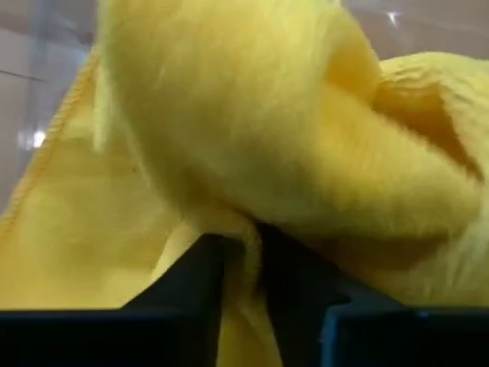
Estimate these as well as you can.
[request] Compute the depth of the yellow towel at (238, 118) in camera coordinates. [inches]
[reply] roughly 2.4 inches
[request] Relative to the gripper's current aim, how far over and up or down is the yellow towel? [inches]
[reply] 0.2 inches left and 1.8 inches up
